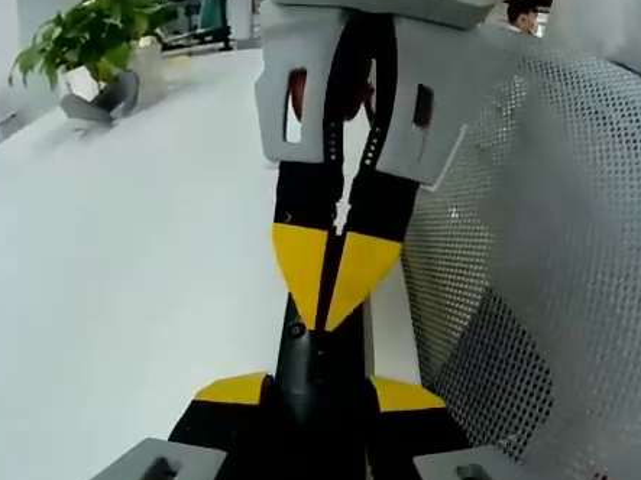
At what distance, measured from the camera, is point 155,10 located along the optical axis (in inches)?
16.49

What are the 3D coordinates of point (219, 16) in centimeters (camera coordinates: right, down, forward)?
(-54.2, -117.1, 123.6)

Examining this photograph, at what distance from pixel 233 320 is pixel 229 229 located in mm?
78

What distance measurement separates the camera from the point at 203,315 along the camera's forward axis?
155 mm

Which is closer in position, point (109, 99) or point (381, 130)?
point (381, 130)

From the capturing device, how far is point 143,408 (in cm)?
11.1

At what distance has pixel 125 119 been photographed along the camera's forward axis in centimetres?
45.0

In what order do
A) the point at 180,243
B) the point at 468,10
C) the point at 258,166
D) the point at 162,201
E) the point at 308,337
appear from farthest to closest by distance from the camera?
the point at 258,166, the point at 162,201, the point at 180,243, the point at 308,337, the point at 468,10

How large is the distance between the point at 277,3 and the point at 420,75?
5.9cm

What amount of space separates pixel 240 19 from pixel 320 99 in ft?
22.054

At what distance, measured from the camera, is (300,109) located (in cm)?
10.5

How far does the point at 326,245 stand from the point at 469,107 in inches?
2.92

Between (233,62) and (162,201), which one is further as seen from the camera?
(233,62)

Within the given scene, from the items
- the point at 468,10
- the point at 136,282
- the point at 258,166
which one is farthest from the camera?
the point at 258,166

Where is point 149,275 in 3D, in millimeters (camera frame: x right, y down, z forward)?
(-110, 24, 175)

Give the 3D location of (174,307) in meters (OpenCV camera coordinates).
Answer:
(-0.083, 0.039, 0.158)

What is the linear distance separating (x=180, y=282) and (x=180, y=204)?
89mm

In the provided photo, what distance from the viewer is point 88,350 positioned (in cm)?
12.9

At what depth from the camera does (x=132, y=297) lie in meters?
0.161

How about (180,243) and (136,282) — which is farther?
(180,243)

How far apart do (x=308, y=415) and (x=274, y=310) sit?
0.223ft

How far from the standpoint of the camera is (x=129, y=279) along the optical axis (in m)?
0.171

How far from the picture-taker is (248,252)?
0.194 metres
